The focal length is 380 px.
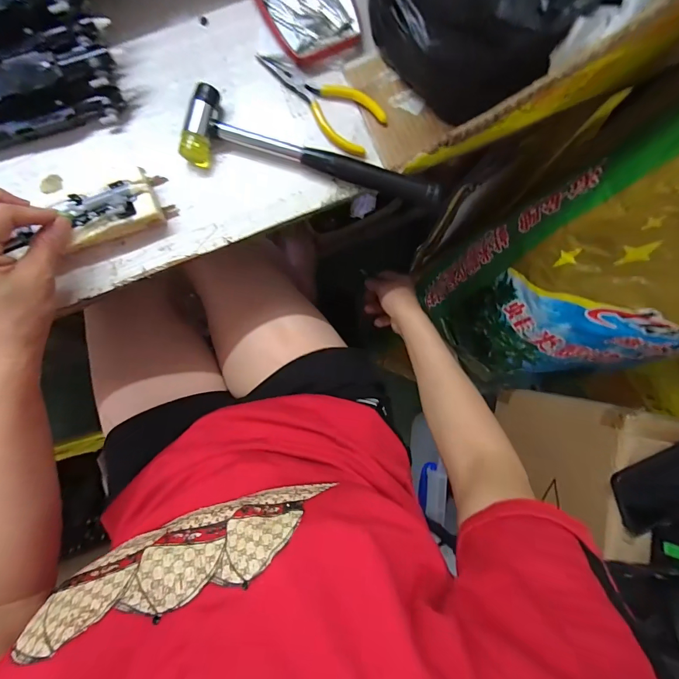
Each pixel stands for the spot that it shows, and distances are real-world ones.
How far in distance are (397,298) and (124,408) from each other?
0.35 meters

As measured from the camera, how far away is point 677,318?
42.7cm

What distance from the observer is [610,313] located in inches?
18.51

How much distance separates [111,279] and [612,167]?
48.7 cm

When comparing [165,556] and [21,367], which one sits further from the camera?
[21,367]

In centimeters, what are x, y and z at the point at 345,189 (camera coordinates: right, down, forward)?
(0.6, -14.1, 35.4)

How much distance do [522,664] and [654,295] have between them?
1.384 feet

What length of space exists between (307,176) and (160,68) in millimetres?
157

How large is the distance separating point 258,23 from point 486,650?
482 millimetres

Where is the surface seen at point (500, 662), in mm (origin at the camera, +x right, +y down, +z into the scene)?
(66, 133, 156)

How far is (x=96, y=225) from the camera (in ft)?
1.01

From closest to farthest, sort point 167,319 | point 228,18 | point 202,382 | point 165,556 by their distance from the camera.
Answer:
point 165,556, point 228,18, point 202,382, point 167,319

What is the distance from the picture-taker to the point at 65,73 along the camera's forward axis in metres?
0.30

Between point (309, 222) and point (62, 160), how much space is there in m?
0.58

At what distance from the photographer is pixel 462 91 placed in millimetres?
337

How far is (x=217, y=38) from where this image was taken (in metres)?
0.34

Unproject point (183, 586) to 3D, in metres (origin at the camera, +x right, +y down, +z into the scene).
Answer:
(-0.085, 0.135, 0.207)

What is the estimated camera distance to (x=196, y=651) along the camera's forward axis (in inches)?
7.19

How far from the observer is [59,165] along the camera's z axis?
32.8 cm

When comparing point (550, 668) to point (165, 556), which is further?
point (165, 556)

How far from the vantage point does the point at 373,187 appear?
0.35 meters

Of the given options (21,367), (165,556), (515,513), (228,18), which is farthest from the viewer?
(228,18)
